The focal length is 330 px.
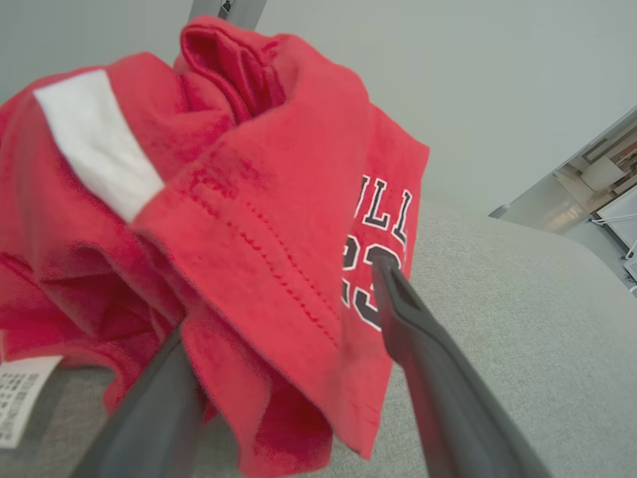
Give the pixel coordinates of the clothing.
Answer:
[245,199]

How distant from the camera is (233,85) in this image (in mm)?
100

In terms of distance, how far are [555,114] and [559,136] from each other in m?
0.10

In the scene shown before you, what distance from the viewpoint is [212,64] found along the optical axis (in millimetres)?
101

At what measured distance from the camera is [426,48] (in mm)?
534

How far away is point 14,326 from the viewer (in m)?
0.11

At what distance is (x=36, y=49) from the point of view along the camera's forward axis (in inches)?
14.08

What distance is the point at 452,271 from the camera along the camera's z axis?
0.30 metres

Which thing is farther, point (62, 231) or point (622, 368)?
point (622, 368)

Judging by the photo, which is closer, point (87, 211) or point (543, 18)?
point (87, 211)

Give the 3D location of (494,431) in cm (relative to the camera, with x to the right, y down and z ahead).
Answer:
(3.0, 3.3, 5.7)

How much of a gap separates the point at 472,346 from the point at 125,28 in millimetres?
504

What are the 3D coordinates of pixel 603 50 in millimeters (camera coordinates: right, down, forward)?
(563, -372, 646)

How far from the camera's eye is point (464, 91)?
24.83 inches

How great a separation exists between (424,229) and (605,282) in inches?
16.26

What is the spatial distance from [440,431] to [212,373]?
4.7 centimetres

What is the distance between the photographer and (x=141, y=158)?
0.07 m
